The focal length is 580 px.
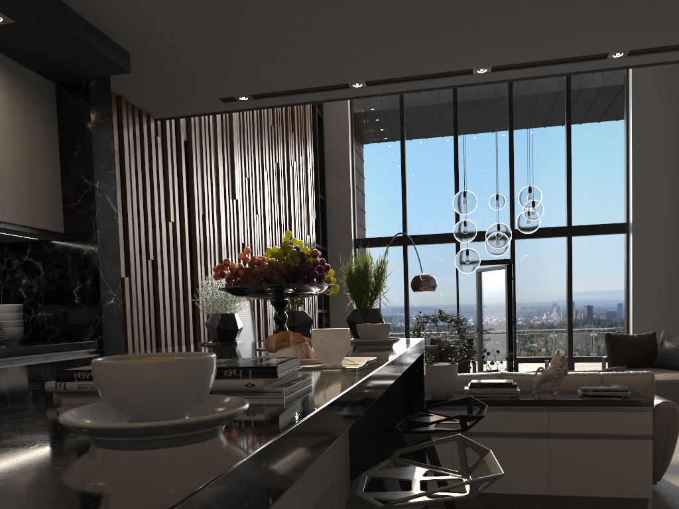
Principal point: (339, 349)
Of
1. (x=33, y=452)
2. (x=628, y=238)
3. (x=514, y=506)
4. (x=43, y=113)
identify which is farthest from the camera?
(x=628, y=238)

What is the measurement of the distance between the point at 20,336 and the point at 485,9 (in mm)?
2855

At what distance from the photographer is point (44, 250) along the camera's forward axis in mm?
3213

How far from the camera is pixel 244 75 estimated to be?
11.0ft

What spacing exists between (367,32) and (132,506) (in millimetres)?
3067

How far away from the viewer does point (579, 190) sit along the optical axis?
9.09m

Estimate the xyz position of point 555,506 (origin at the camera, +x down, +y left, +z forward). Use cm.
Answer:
(97, -132, 355)

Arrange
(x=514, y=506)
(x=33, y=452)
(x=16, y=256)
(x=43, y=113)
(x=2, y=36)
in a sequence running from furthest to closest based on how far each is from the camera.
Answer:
(x=514, y=506) > (x=16, y=256) > (x=43, y=113) > (x=2, y=36) > (x=33, y=452)

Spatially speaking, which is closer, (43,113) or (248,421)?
(248,421)

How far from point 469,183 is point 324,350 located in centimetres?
902

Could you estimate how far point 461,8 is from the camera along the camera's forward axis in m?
2.68

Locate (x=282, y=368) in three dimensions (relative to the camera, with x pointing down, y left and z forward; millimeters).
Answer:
(25, 73, 752)

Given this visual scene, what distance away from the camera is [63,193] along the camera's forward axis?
3165 millimetres

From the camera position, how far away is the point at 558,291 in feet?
30.3

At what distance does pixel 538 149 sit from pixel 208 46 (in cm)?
746

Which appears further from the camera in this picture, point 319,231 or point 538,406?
point 319,231

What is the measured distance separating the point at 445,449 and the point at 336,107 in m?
7.50

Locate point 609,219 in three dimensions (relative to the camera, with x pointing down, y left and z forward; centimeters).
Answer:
(-202, -419, 903)

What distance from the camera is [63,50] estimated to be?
9.04ft

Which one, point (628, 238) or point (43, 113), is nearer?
point (43, 113)

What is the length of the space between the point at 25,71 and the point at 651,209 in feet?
27.9

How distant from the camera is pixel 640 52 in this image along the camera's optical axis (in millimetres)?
3230

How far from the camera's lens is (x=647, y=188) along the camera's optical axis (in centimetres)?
864
